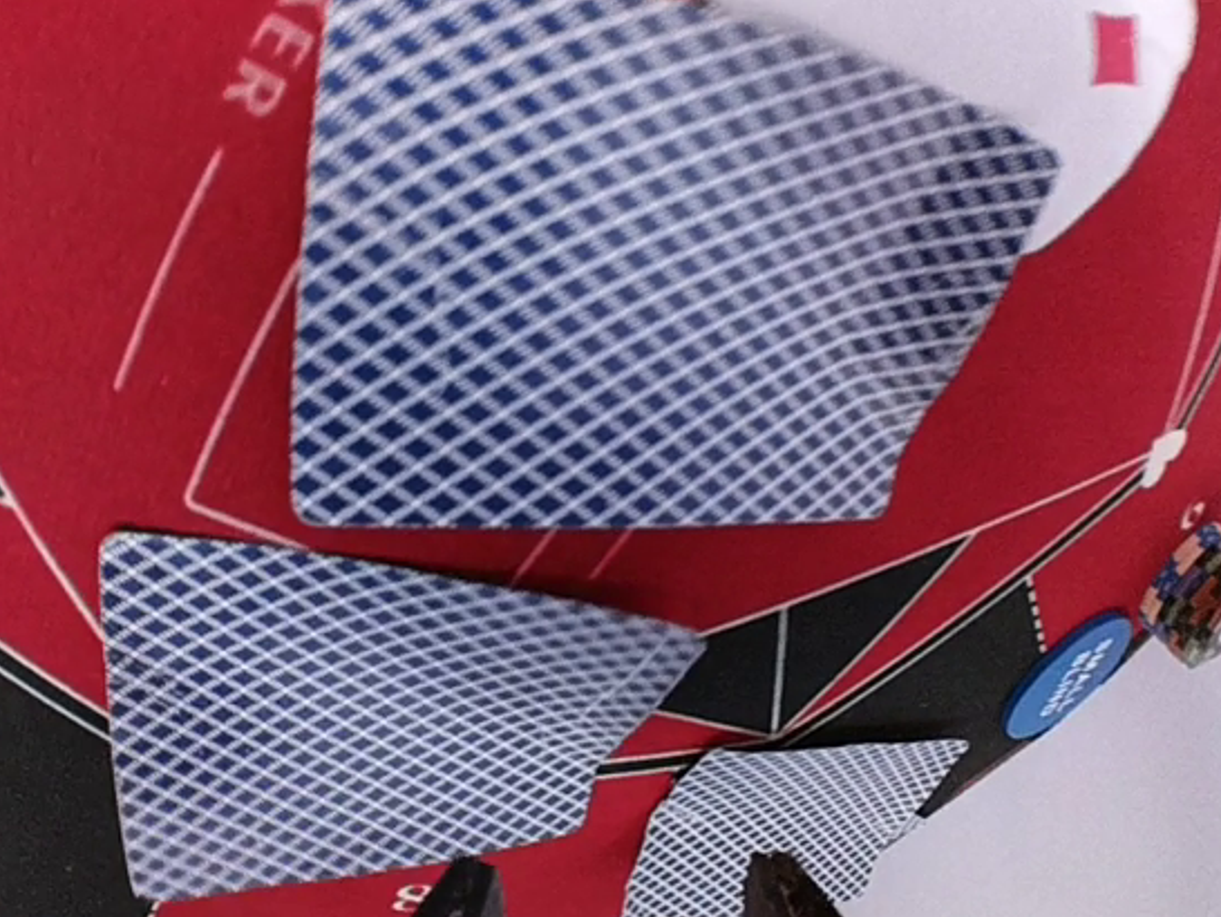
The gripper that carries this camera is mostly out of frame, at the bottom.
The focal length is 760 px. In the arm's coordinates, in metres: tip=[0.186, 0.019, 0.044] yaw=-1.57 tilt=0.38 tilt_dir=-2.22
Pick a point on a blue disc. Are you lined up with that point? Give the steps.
Blue disc: at (1090, 651)
Spot straight below the gripper: (553, 700)
Error right in the image: about 0.149 m
Error up in the image: about -0.050 m, after correcting for the viewing angle (in raw pixels, the point is above the landing spot)
Image right, in the arm's axes = (cos(yaw), sin(yaw)) = (cos(-1.57), sin(-1.57)) = (0.001, -1.000)
Image up, in the arm's axes = (-sin(yaw), cos(yaw)) = (1.000, 0.001)
Move = error right * image right + error up * image up = 0.149 * (0.001, -1.000) + (-0.050) * (1.000, 0.001) = (-0.050, -0.149) m
Target = tip + move = (0.186, 0.019) + (-0.050, -0.149) = (0.136, -0.130) m
Distance to move = sqrt((-0.050)^2 + (-0.149)^2) = 0.157 m
Lined up (within 0.02 m)? 0.157 >= 0.02, so no
